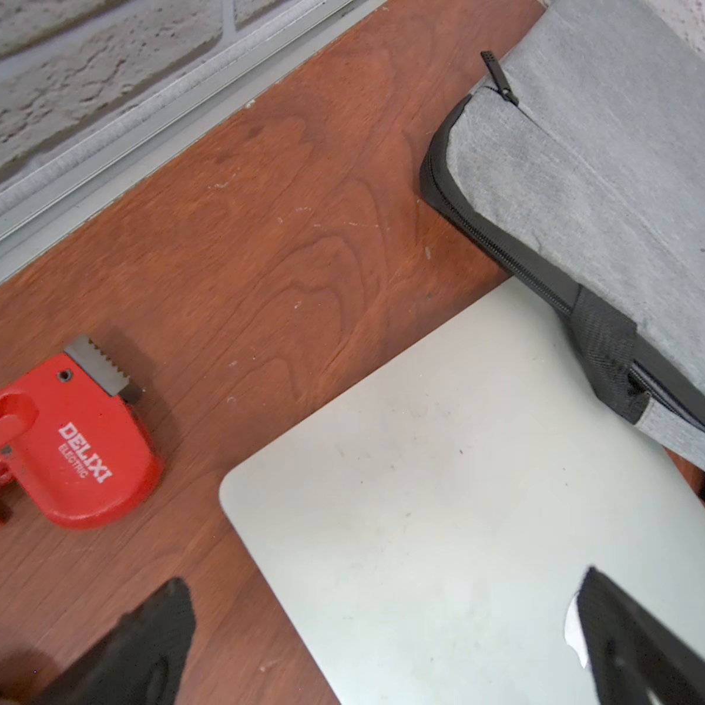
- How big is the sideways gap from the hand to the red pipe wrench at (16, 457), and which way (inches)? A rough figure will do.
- I'd say 5 in left.
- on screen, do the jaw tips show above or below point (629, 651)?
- The jaw tips appear above point (629, 651) in the photo.
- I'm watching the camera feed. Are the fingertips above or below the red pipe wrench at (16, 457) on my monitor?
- In the picture, the fingertips are below the red pipe wrench at (16, 457).
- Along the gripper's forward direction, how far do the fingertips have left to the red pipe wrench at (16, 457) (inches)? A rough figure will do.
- Something like 2 in.
